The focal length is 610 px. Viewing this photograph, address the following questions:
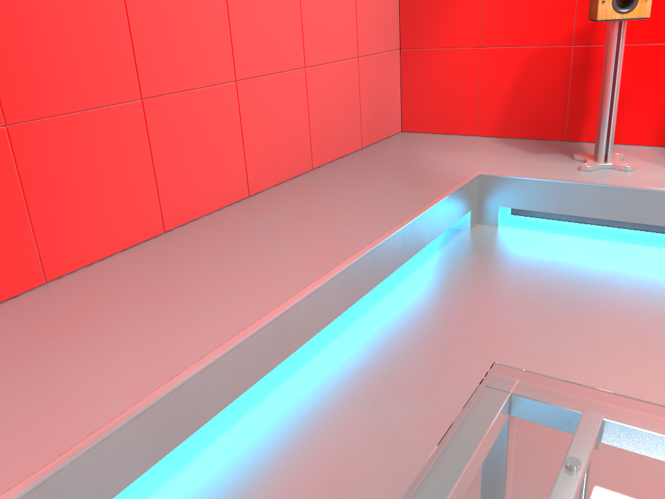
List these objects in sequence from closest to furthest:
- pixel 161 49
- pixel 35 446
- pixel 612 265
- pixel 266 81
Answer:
pixel 35 446, pixel 161 49, pixel 612 265, pixel 266 81

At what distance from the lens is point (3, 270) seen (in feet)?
5.91

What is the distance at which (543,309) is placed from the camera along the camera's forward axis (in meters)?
2.09

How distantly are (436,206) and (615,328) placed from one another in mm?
823

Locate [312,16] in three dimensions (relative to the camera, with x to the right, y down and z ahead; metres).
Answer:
(-0.09, -1.11, 2.88)

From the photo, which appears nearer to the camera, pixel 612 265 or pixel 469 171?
pixel 612 265

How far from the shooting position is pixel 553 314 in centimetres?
206

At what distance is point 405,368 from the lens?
1.80 m

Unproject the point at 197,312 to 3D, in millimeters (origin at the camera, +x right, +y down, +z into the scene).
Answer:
(-374, 175, 1676)

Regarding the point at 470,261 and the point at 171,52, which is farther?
the point at 470,261

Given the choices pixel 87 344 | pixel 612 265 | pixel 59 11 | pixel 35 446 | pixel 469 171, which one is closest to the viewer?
pixel 35 446

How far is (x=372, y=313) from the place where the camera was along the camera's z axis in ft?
7.02

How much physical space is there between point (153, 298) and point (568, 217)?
1.99 meters

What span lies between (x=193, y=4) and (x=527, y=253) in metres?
1.65

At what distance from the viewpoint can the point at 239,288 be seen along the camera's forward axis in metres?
1.81

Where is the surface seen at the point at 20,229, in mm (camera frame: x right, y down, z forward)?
(-940, -61, 1829)

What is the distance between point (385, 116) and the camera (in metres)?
3.64

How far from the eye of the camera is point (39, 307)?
1.77m

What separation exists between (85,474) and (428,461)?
953 millimetres

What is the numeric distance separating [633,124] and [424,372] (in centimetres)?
211

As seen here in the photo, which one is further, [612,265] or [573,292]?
[612,265]

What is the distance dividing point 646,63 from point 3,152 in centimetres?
286

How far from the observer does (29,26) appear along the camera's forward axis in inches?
69.1
